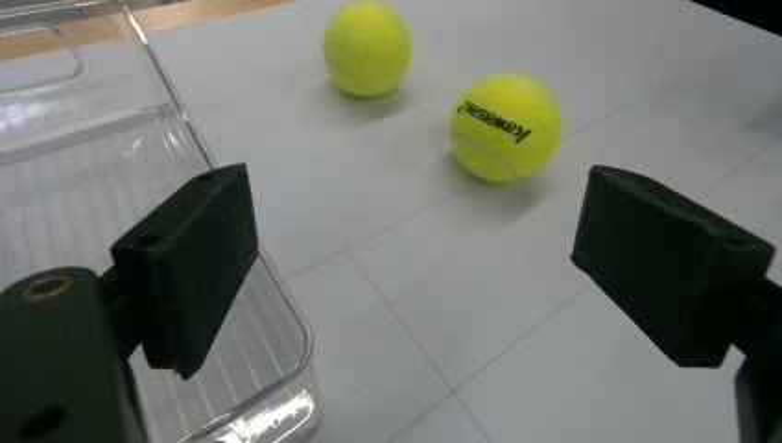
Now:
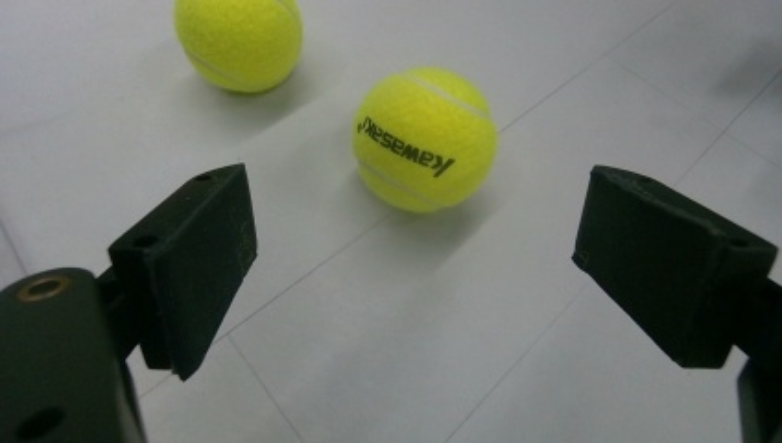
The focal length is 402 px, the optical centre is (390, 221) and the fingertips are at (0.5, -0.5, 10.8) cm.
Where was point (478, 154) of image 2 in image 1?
[548, 130]
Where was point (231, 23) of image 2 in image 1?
[368, 40]
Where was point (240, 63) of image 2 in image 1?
[368, 69]
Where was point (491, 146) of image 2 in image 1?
[558, 129]
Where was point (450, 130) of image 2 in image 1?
[530, 108]
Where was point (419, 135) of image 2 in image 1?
[507, 110]
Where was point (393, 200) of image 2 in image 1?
[479, 169]
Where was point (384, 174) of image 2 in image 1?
[476, 141]
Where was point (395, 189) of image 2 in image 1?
[483, 154]
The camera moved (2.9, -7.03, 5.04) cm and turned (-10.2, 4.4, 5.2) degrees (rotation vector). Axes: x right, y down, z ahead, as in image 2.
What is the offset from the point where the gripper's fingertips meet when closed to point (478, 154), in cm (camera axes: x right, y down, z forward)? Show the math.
Match in image 1: (548, 130)
Lens distortion: small
Corrected for the turn = (548, 130) rotated by (10.2, -4.4, -5.2) degrees = (509, 41)
Parallax in y = 41 − 154 = -113 px
Pixels from centre = 41 − 221 = -180 px
Depth = (focal length × move down − pixels from centre × move ahead) ÷ parallax = (402 × (-7.03) − (-180) × 5.04) ÷ (-113) = (-2826.06 − (-907.2)) ÷ (-113) = -1918.86 ÷ (-113) = 17.0 cm
Right of the camera = (x − centre x) × depth ÷ focal length = (478 − 390) × 17.0 ÷ 402 = 3.7 cm
Down from the camera = (y − centre y) × depth ÷ focal length = (154 − 221) × 17.0 ÷ 402 = -2.8 cm
Offset = (right, down, depth) − fingertips = (3.7, -2.8, 17.0) − (0.5, -0.5, 10.8) = (3.2, -2.3, 6.2) cm
If I closed now, would that point be between the fingertips? no
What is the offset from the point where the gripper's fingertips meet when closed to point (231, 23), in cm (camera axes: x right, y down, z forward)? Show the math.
Match in image 1: (368, 40)
Lens distortion: small
Corrected for the turn = (368, 40) rotated by (10.2, -4.4, -5.2) degrees = (311, -52)
Parallax in x = 311 − 231 = 80 px
Pixels from centre = 311 − 390 = -79 px
Depth = (focal length × move right − pixels from centre × move ahead) ÷ parallax = (402 × 2.9 − (-79) × 5.04) ÷ 80 = (1165.8 − (-398.16)) ÷ 80 = 1563.96 ÷ 80 = 19.5 cm
Right of the camera ≈ -7.9 cm
Down from the camera ≈ -9.8 cm
Offset = (right, down, depth) − fingertips = (-7.9, -9.8, 19.5) − (0.5, -0.5, 10.8) = (-8.4, -9.3, 8.7) cm
If I closed now, would that point be between the fingertips? no
